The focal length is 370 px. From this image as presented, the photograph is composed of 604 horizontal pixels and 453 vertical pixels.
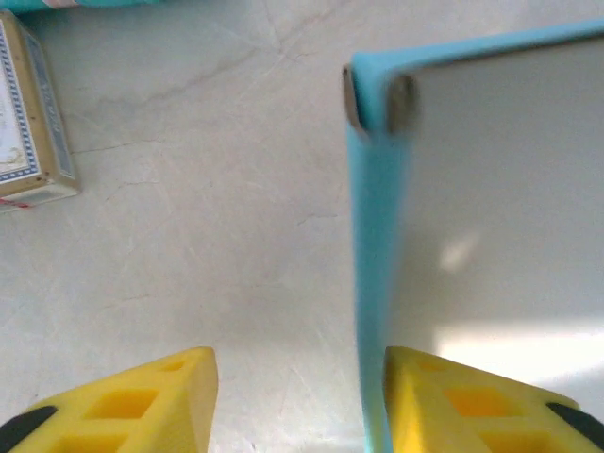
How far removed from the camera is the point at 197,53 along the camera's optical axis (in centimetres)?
14.2

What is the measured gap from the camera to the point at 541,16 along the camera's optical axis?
155mm

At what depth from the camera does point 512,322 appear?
0.471 ft

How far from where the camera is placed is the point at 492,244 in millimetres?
144

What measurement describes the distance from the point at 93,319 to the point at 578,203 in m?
0.193

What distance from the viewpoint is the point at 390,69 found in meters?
0.144

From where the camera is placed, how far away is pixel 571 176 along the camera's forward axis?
149 mm

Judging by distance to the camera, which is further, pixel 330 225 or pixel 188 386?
pixel 330 225

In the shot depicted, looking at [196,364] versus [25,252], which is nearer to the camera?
[196,364]

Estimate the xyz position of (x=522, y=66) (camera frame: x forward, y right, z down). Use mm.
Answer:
(150, 92, -66)

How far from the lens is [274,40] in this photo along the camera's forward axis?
0.474 feet

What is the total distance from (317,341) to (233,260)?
0.142 feet

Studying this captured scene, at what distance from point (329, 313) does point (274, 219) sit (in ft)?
0.134

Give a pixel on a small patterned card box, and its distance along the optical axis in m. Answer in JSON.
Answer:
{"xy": [28, 124], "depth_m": 0.117}

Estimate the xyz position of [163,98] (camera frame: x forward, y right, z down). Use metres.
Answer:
(0.139, -0.050, -0.049)

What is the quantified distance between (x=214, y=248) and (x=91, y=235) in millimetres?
45

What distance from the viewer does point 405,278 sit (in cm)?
14.1
